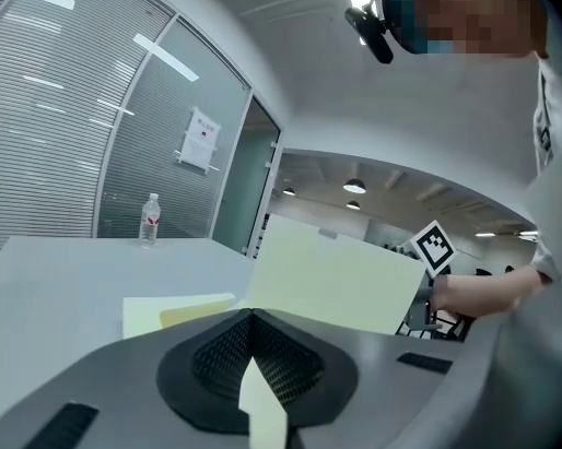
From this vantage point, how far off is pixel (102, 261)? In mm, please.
317
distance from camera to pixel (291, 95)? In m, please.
2.338
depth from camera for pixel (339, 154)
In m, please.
2.251
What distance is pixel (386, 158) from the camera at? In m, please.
2.016
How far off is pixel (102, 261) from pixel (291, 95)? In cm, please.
309.4
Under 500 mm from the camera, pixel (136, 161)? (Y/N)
N
